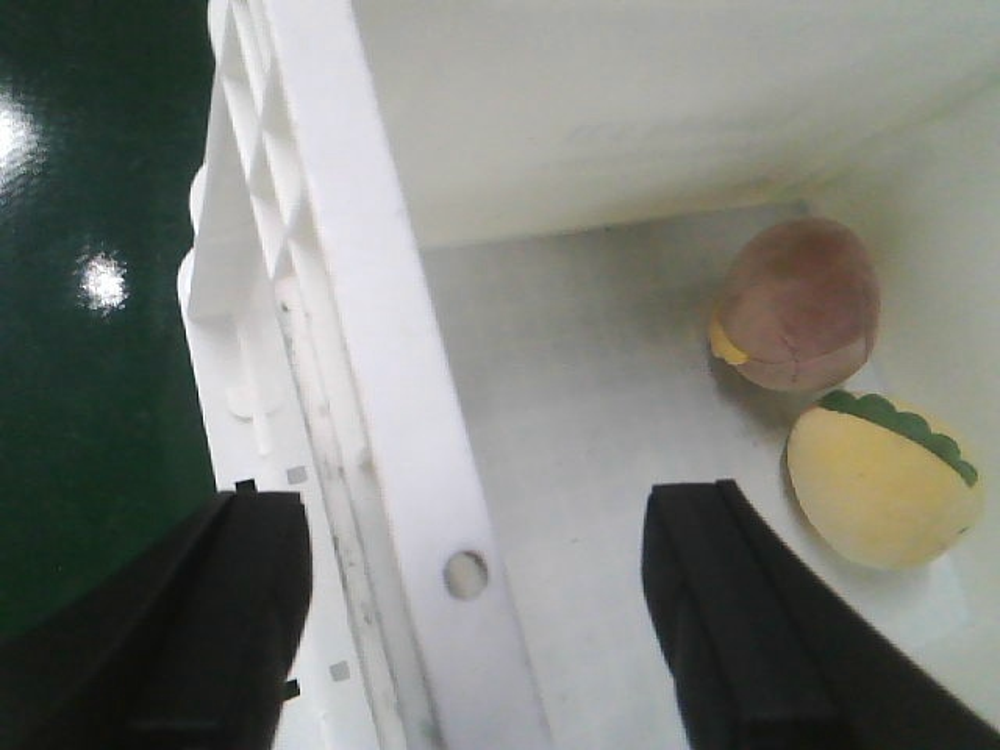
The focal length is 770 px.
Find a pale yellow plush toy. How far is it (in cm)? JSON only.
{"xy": [875, 491], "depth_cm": 34.4}
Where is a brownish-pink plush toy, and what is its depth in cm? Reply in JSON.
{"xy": [799, 299], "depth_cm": 35.4}
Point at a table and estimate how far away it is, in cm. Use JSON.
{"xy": [77, 342], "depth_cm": 35.4}
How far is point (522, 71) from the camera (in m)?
0.227
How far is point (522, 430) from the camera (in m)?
0.362
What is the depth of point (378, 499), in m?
0.099
